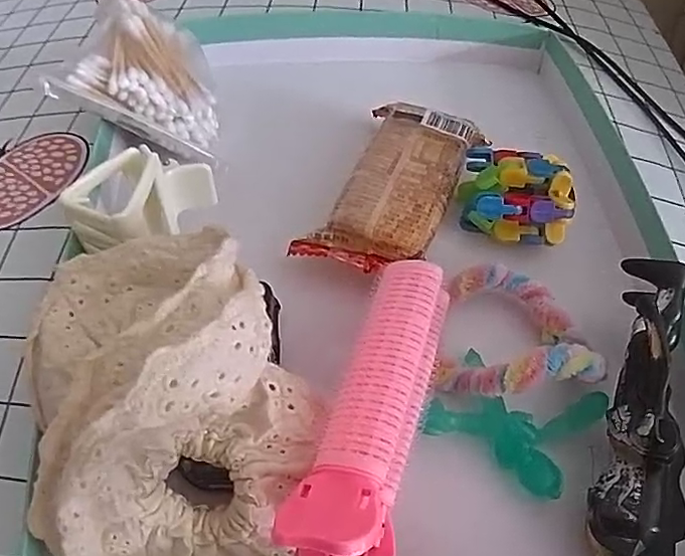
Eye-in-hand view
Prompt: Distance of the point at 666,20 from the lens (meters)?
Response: Looks like 0.53 meters.

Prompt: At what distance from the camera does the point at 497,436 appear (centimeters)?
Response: Maybe 20 centimeters.

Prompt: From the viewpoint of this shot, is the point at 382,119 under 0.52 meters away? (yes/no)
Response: Yes.

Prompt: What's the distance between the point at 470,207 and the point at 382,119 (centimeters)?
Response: Somewhere around 7 centimeters.

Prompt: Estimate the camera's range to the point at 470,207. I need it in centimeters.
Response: Somewhere near 25 centimeters.

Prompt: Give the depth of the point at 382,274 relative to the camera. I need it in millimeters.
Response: 211 millimeters, roughly.

